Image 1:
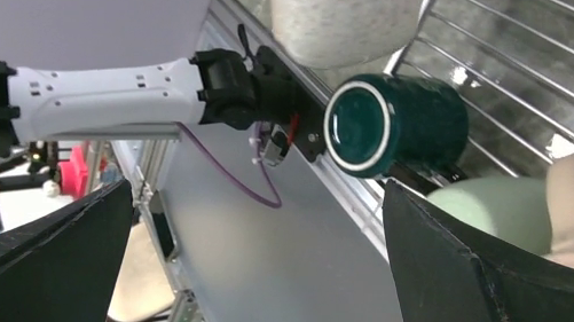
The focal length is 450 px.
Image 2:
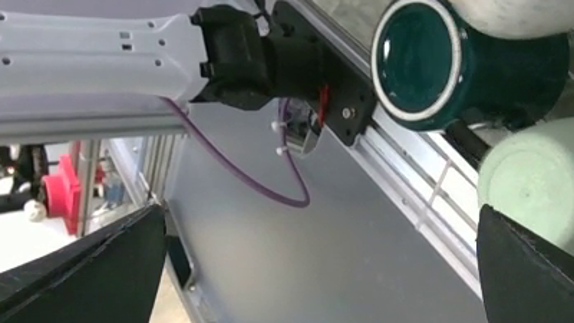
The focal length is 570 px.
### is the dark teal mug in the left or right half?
Right

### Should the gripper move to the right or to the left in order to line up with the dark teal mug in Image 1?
Right

